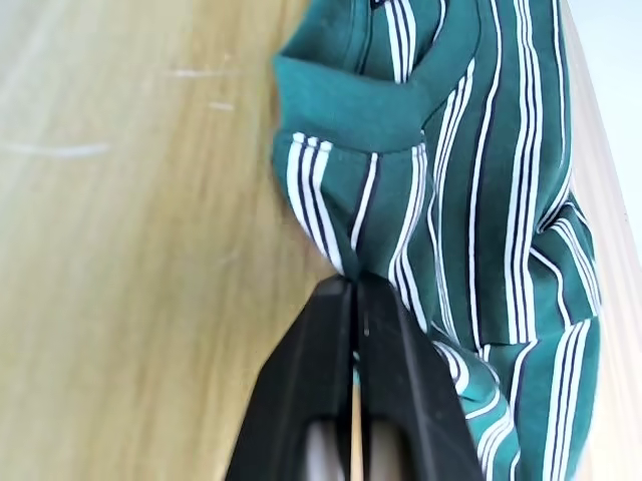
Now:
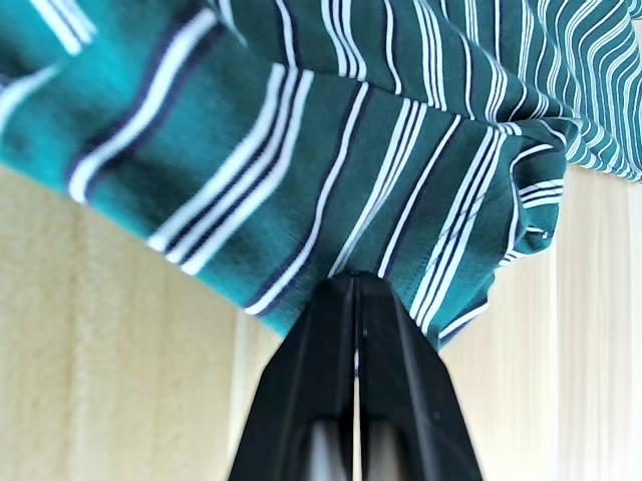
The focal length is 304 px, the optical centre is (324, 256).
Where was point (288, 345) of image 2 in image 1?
on the gripper
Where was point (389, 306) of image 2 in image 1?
on the gripper
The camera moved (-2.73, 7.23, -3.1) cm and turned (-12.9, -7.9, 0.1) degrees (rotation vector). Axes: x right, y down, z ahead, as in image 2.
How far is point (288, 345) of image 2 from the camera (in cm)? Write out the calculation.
Same point in image 1: it moves with the camera, so can't triangulate
Estimated depth ≈ 6.4 cm
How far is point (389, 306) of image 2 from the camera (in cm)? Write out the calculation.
Same point in image 1: it moves with the camera, so can't triangulate
Estimated depth ≈ 7.1 cm
